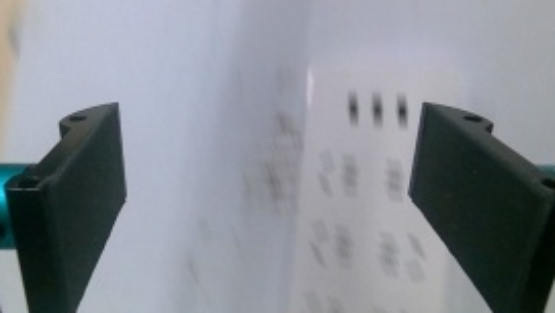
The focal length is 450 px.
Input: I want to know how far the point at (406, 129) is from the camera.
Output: Roughly 26.7 cm.
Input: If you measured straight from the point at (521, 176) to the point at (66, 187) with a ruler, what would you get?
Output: Roughly 8.0 cm.
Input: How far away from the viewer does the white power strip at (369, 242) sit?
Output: Roughly 26.8 cm.
